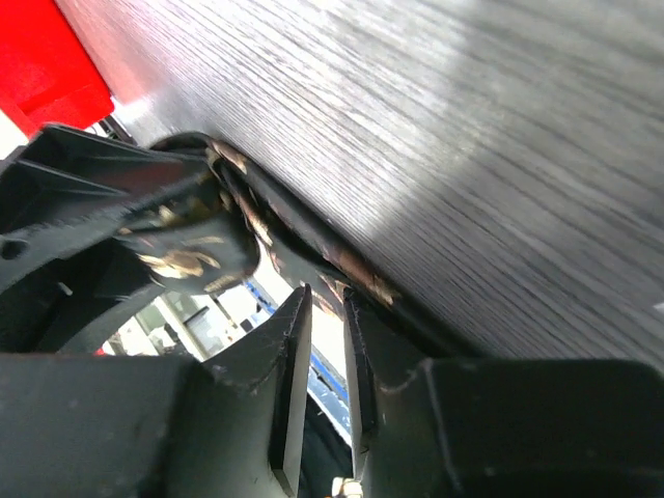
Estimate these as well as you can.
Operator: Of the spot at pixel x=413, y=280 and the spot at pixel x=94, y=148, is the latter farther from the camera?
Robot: yes
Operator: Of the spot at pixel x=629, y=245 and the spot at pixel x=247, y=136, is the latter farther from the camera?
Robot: yes
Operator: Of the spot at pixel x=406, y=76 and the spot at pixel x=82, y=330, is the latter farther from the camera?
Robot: yes
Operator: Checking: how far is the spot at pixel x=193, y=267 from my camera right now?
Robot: about 182 mm
